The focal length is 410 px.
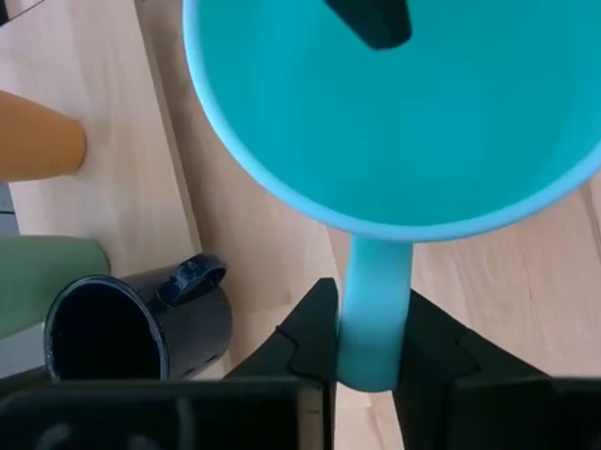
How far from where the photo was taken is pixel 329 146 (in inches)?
4.70

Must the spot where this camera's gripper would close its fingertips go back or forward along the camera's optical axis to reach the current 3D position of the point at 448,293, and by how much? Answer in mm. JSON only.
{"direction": "forward", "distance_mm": 197}

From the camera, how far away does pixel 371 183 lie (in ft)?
0.387

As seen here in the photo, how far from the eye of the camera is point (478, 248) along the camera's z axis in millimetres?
297

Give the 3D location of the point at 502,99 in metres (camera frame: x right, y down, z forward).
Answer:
(0.057, -0.036, 0.112)

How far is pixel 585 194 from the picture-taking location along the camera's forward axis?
0.884 ft

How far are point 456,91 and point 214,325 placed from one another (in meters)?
0.240

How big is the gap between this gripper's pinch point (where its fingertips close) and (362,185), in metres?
0.032

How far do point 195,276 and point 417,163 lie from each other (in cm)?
18.3

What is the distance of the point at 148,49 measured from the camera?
0.352 m

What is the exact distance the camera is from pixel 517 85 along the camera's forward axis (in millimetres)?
108

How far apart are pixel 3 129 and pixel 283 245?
222 millimetres

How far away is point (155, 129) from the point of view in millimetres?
347

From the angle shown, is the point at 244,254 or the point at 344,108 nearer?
the point at 344,108

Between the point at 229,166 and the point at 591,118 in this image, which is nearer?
the point at 591,118

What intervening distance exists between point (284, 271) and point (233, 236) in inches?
2.32

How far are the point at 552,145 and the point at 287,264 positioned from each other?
0.280 metres

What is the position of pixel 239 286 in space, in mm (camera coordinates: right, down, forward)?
(-55, 57, 373)

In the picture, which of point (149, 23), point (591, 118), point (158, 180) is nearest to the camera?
point (591, 118)

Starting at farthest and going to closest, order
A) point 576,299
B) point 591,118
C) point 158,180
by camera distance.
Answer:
point 158,180 > point 576,299 > point 591,118

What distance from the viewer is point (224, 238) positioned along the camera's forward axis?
0.377 metres

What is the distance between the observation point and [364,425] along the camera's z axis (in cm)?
33.4

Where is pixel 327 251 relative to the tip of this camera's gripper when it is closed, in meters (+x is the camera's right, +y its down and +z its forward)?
(0.007, 0.003, 0.232)

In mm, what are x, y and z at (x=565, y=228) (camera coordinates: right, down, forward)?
(187, 2, 274)

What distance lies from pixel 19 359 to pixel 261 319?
6.347 ft

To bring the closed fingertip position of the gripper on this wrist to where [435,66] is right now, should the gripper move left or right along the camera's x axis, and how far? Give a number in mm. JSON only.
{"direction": "right", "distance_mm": 26}

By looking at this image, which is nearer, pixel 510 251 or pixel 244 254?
pixel 510 251
